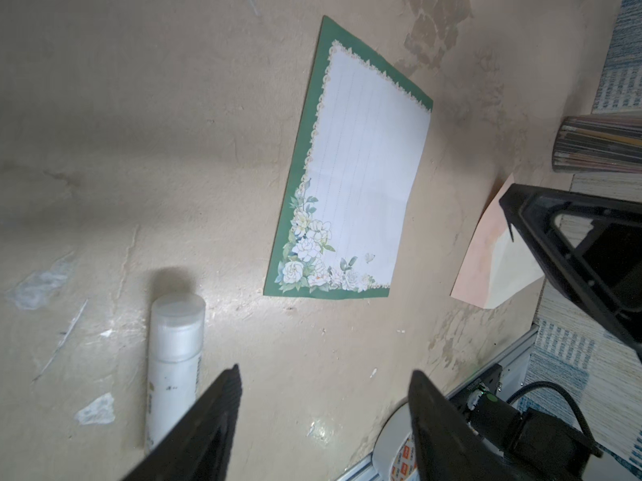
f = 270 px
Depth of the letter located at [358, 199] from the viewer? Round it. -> 21 cm, roughly.
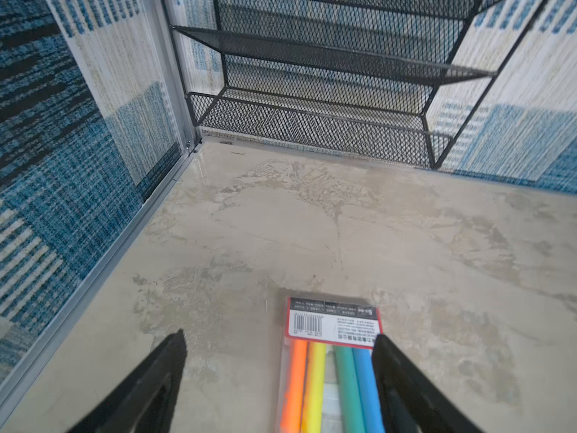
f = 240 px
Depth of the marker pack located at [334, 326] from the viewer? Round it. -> 24 cm, roughly.
